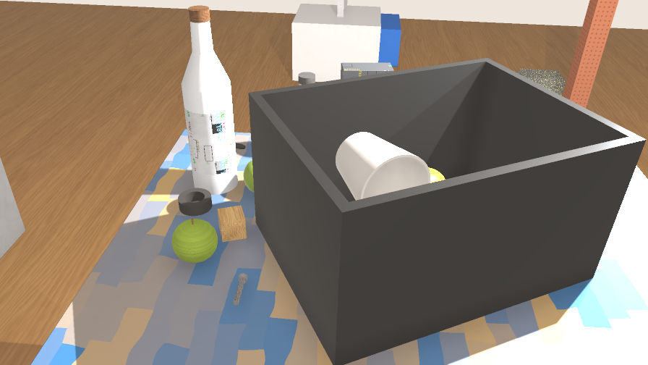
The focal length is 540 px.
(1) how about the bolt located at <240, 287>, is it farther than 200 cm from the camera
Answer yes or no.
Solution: No.
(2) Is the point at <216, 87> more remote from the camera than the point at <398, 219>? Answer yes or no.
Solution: Yes.
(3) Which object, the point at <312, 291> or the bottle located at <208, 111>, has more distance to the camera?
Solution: The bottle located at <208, 111>.
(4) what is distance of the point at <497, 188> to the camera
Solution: 58.1 cm.
